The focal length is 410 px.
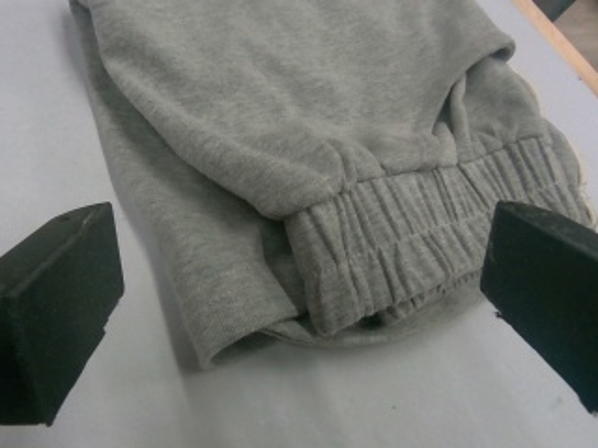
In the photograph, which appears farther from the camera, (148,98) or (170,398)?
(148,98)

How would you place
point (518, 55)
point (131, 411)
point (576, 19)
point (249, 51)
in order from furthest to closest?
point (576, 19) → point (518, 55) → point (249, 51) → point (131, 411)

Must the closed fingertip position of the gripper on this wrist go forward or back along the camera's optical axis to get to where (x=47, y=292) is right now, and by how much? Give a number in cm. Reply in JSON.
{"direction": "back", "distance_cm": 4.9}

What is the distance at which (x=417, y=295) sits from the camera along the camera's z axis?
5.58 inches

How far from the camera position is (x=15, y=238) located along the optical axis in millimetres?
124

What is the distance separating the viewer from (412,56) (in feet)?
0.69

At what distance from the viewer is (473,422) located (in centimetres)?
15.8

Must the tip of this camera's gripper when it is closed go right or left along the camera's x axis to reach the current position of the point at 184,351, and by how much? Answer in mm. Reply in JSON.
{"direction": "left", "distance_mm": 38}

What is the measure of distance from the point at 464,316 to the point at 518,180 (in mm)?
64

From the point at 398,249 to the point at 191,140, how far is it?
7.8 cm

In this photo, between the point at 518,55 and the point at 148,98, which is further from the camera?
the point at 518,55

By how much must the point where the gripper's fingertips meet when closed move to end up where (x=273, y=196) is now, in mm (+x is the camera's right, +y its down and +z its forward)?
(-9, -15, 14)

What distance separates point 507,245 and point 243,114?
10.8 cm

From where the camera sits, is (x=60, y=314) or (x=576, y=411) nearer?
(x=60, y=314)

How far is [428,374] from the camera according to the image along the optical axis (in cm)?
16.0

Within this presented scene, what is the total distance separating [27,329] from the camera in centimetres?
5.8

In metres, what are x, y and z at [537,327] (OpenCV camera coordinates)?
(0.046, 0.020, 0.082)

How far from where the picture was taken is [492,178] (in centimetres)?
18.0

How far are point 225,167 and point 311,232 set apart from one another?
3.5cm

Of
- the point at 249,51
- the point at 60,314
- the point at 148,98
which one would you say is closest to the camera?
the point at 60,314

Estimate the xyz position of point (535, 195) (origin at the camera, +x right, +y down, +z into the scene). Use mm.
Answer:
(102, -13, 182)

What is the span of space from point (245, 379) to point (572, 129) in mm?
294

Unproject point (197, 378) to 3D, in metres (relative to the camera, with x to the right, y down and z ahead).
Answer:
(-0.032, 0.049, 0.126)

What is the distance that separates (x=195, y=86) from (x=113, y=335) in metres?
0.09

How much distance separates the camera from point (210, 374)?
129mm

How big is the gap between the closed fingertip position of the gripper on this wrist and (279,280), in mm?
26

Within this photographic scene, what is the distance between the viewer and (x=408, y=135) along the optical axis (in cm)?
16.8
